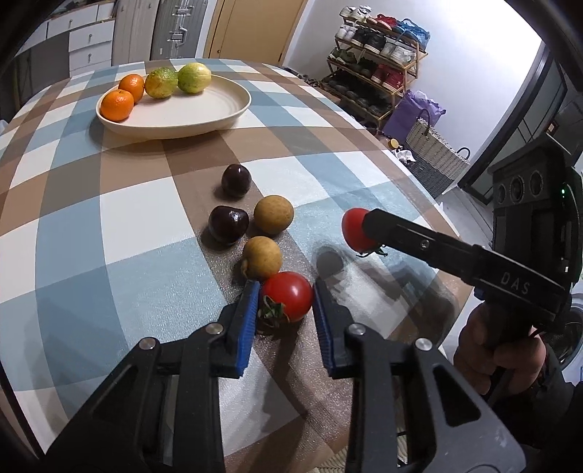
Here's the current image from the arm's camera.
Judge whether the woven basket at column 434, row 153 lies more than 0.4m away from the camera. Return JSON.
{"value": true}
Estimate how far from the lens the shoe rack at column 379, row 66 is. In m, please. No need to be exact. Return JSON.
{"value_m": 1.14}
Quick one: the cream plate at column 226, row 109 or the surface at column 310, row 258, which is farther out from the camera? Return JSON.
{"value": "cream plate at column 226, row 109"}
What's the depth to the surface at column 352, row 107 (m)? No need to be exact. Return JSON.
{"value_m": 1.47}
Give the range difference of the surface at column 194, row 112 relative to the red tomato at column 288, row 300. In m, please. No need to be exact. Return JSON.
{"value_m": 0.13}
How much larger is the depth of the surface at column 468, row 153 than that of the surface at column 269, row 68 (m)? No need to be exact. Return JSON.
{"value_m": 0.54}
